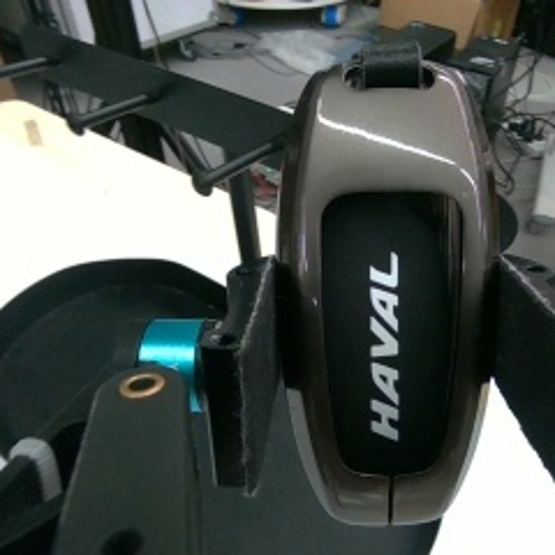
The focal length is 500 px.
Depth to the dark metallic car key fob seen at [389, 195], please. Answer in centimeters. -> 9.1
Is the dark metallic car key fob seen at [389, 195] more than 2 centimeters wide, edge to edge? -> yep
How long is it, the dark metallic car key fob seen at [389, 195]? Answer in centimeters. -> 10.1
